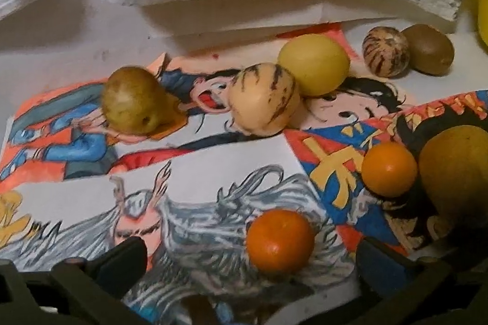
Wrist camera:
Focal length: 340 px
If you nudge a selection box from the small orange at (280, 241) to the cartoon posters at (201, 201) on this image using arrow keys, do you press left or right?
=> left
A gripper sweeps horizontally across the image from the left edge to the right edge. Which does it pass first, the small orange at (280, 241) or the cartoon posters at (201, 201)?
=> the cartoon posters
